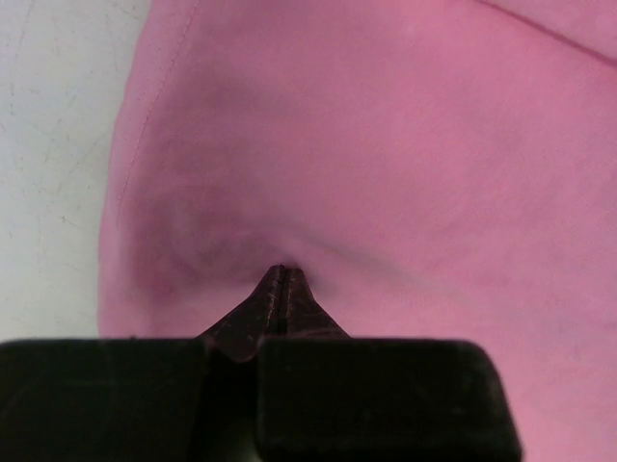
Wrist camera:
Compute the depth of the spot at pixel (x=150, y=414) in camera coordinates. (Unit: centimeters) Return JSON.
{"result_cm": 3.1}
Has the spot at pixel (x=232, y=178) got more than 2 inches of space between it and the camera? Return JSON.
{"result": true}
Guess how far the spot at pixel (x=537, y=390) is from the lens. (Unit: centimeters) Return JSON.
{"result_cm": 16.2}
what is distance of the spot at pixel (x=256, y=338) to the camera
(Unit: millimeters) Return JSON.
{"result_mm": 81}
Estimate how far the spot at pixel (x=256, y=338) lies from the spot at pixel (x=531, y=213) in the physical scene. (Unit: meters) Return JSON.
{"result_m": 0.106}
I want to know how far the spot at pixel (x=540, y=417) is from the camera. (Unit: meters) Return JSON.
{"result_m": 0.169}
